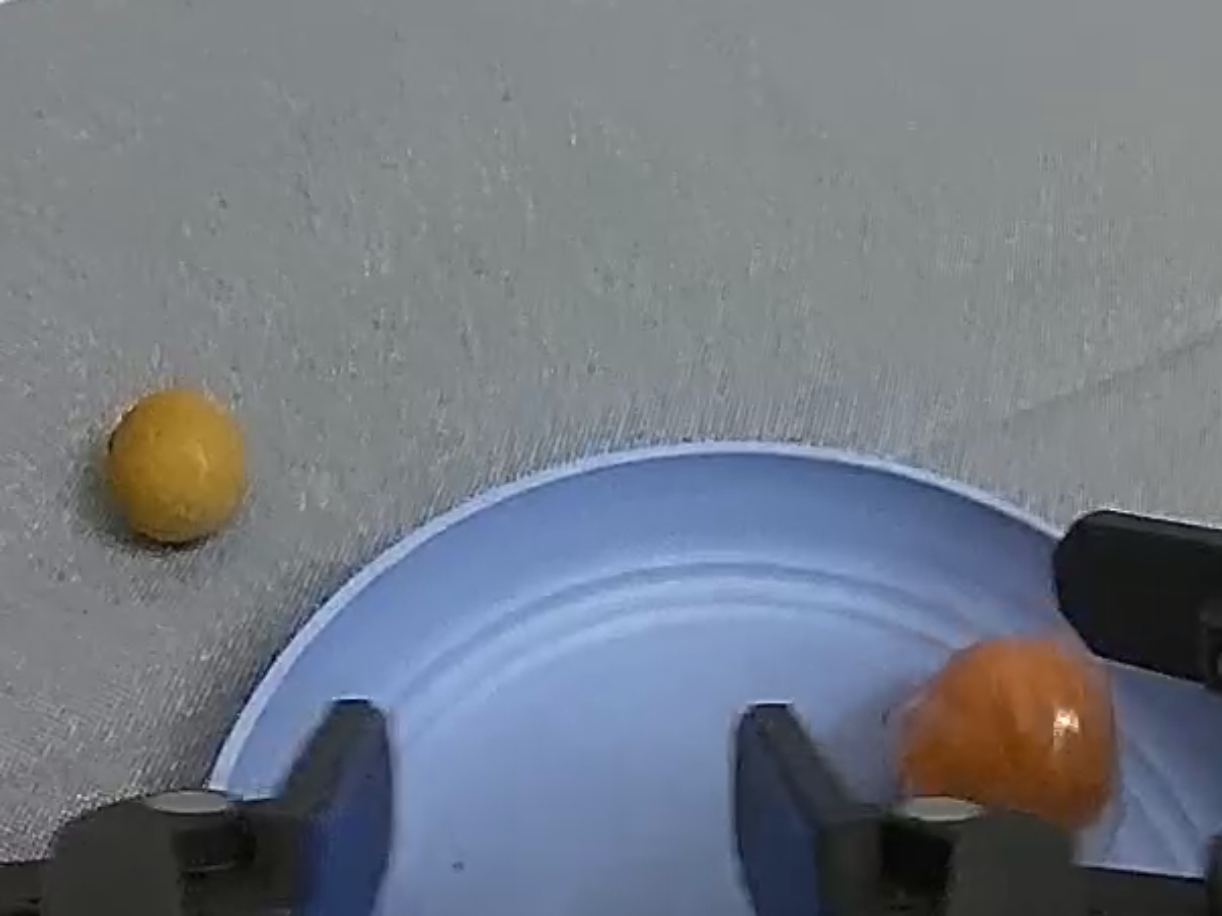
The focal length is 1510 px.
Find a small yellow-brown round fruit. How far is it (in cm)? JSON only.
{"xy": [171, 450], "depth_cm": 26.9}
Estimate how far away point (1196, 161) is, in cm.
41.0
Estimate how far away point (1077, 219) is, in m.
0.381
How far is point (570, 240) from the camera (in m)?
0.343
